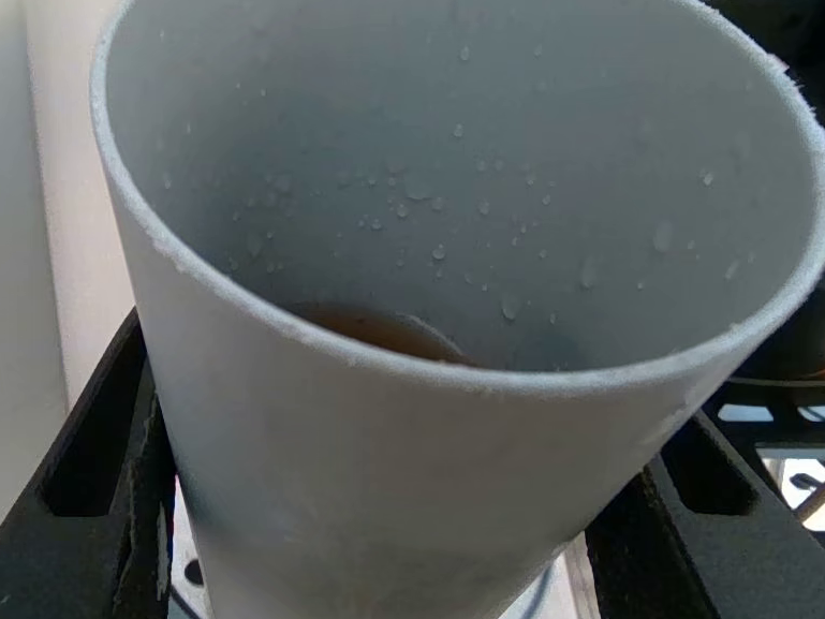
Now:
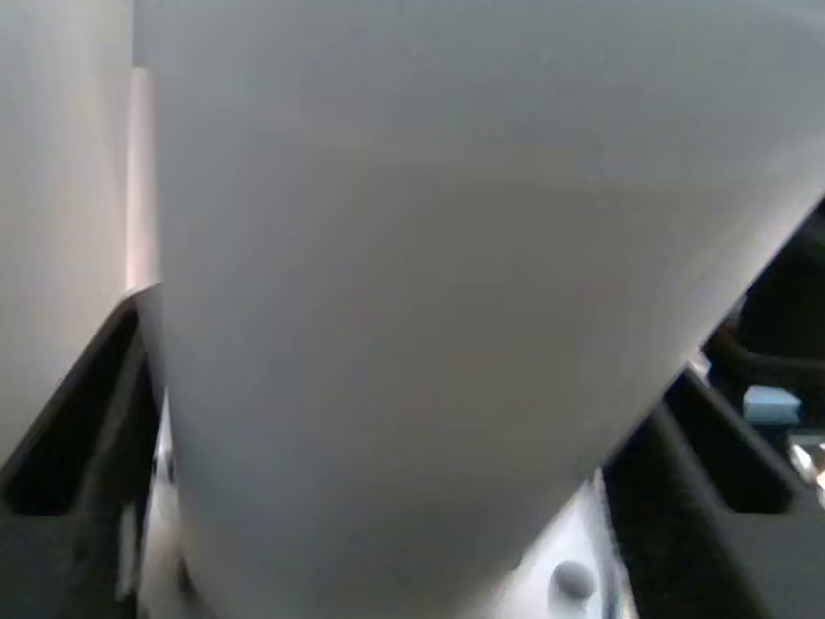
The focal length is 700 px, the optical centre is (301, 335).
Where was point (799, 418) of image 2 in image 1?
[771, 431]
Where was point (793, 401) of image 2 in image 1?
[765, 417]
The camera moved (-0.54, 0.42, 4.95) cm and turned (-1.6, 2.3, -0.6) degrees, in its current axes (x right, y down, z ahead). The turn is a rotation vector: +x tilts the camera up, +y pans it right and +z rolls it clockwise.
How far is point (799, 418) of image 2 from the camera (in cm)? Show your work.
Same point in image 1: (771, 431)
Lens distortion: small
Without the rotation = (771, 431) rotated by (1.6, -2.3, 0.6) degrees = (729, 414)
Shift in x = 729 − 799 = -70 px
Pixels from centre = 729 − 301 = 428 px
Depth = (focal length × move right − pixels from centre × move ahead) ÷ shift = (700 × (-0.54) − 428 × 4.95) ÷ (-70) = (-378 − 2118.6) ÷ (-70) = -2496.6 ÷ (-70) = 35.7 cm
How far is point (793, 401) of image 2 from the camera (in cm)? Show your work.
Same point in image 1: (765, 417)
Lens distortion: small
Without the rotation = (765, 417) rotated by (1.6, -2.3, 0.6) degrees = (724, 400)
Shift in x = 724 − 793 = -69 px
Pixels from centre = 724 − 301 = 423 px
Depth = (focal length × move right − pixels from centre × move ahead) ÷ shift = (700 × (-0.54) − 423 × 4.95) ÷ (-69) = (-378 − 2093.85) ÷ (-69) = -2471.85 ÷ (-69) = 35.8 cm
